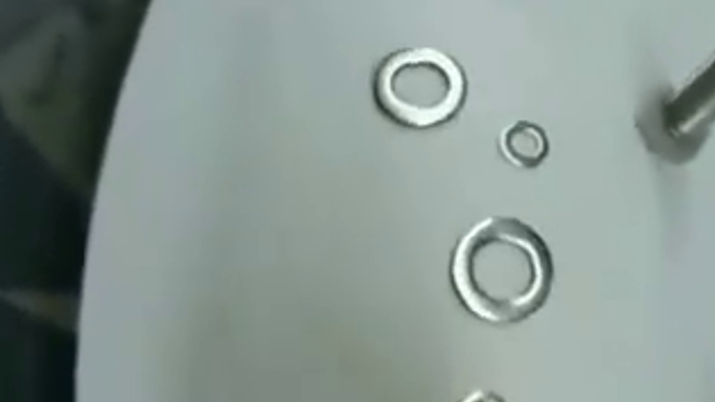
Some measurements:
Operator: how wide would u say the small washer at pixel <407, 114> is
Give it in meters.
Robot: 0.034 m
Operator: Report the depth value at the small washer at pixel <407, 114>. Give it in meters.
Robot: 0.173 m
